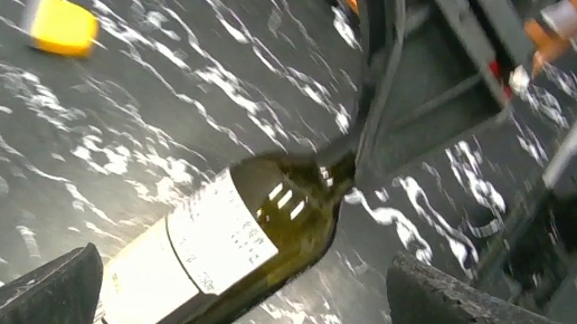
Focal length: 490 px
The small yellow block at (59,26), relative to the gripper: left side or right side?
Relative to the end effector, the small yellow block at (59,26) falls on the left.
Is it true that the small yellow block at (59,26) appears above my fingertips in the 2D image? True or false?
True.
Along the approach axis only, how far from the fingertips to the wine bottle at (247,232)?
Moving straight along its axis, the tool tip reaches the level of the wine bottle at (247,232) after 6.2 cm.
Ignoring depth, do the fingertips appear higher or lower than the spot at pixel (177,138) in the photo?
In the photo, the fingertips appear lower than the spot at pixel (177,138).
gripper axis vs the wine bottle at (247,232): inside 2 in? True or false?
false
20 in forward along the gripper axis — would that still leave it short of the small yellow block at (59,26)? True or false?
false
